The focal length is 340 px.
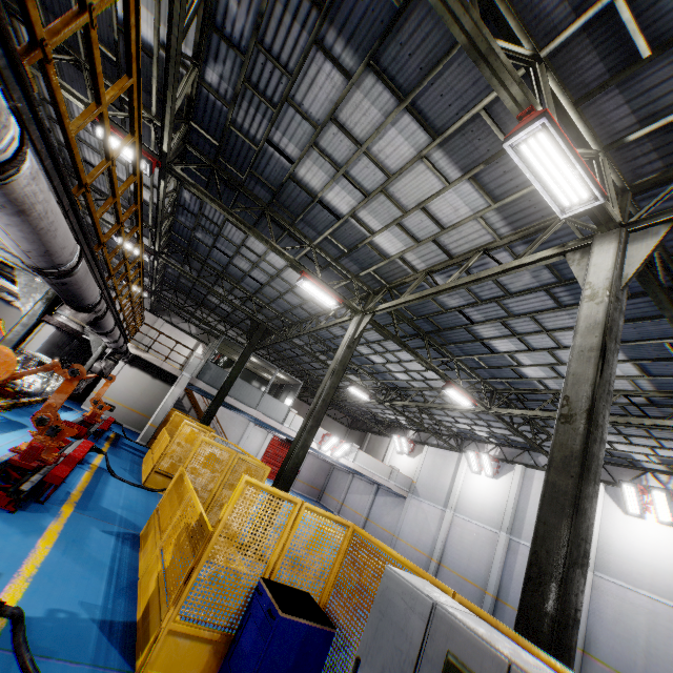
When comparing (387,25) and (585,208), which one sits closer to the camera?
(585,208)

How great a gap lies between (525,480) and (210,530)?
20621 mm

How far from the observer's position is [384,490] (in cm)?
2816

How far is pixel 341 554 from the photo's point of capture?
5.04 m

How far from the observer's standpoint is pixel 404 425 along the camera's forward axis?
29.6 m

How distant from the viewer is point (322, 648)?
3.90 meters

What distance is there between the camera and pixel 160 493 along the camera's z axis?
10664mm

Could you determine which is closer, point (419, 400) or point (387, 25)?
point (387, 25)

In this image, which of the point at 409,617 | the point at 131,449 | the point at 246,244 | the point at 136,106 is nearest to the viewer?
the point at 409,617

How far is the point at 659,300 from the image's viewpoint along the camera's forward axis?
6250mm

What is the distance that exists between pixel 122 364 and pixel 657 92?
24312mm

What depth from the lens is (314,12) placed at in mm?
5703

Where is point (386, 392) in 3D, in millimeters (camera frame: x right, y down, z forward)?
(3224, 3631, 21719)

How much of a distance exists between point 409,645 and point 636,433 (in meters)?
15.4

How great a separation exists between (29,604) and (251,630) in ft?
8.53

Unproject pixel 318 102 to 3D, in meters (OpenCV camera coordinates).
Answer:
(-0.39, -4.92, 7.08)

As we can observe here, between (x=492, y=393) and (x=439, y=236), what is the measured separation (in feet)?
30.7

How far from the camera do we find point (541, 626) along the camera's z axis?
11.5 feet

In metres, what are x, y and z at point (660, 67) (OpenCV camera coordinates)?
(4.37, -3.62, 4.54)

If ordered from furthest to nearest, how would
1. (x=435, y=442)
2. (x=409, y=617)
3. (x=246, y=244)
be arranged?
(x=435, y=442) > (x=246, y=244) > (x=409, y=617)

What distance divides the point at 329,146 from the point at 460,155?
300 centimetres

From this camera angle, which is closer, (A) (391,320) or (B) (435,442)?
(A) (391,320)

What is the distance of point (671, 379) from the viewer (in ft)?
31.9
